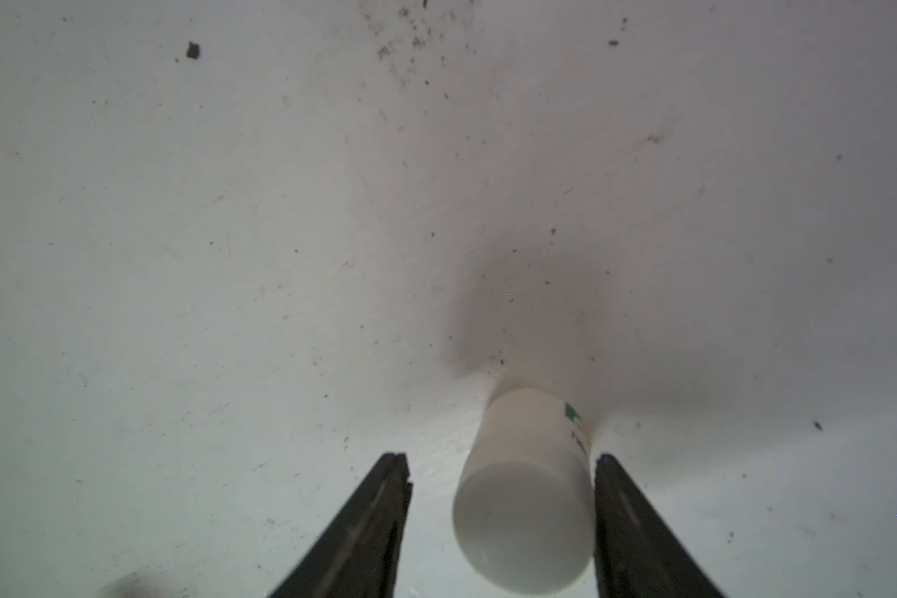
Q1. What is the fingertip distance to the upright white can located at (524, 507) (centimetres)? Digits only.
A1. 1.5

